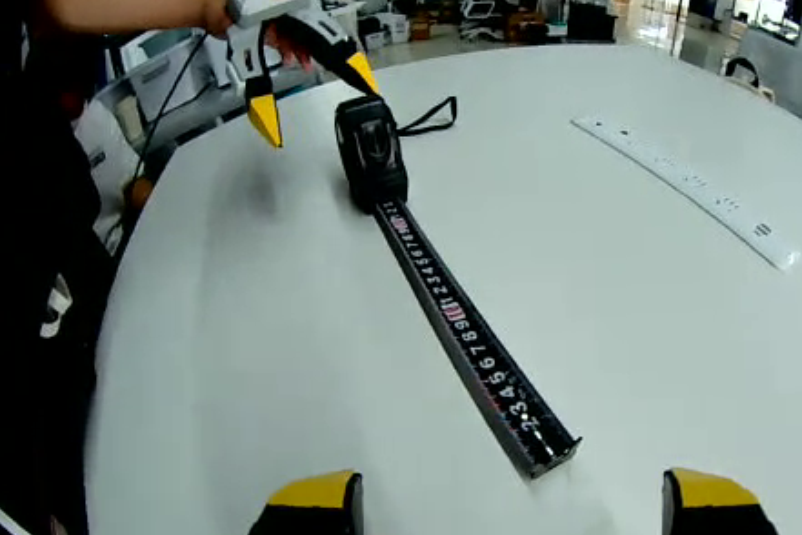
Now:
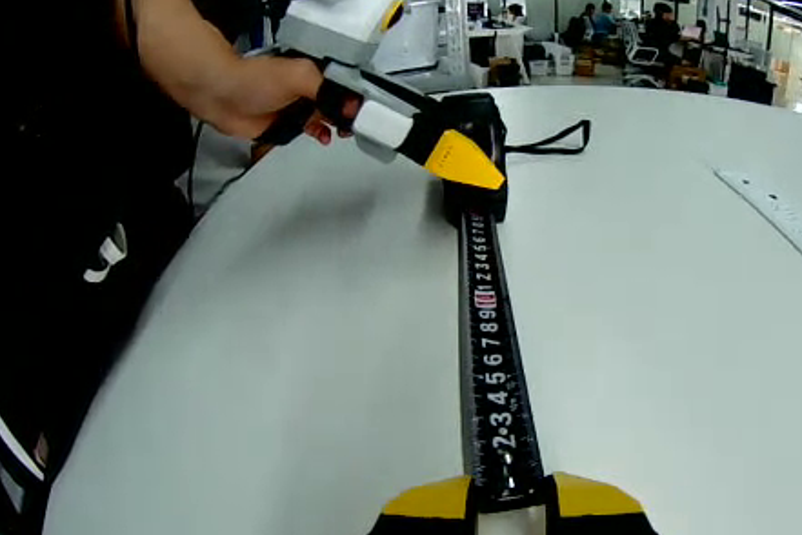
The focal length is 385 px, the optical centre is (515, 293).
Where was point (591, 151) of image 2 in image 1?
[461, 124]
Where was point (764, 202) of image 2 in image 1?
[618, 139]
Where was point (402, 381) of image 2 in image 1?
[386, 344]
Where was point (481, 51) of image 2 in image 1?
hidden
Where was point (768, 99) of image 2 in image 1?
[610, 31]
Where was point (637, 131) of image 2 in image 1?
[496, 96]
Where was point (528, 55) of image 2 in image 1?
[363, 30]
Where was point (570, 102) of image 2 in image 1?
[429, 79]
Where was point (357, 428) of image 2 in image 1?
[367, 390]
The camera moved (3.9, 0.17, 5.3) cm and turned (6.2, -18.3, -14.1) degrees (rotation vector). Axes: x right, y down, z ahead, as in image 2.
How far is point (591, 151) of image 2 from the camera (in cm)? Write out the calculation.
In image 1: (461, 124)
Lens distortion: too large to triangulate
Depth ≈ 37.9 cm
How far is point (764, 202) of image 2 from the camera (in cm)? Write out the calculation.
In image 1: (618, 139)
Lens distortion: too large to triangulate
Depth ≈ 29.8 cm
